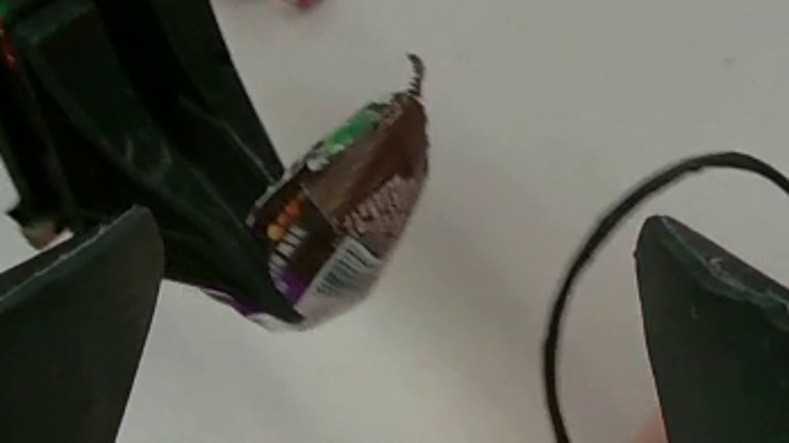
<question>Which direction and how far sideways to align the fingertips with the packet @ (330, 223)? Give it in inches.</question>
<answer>left by 0.9</answer>
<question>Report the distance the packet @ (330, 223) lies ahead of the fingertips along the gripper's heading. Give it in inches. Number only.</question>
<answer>2.2</answer>
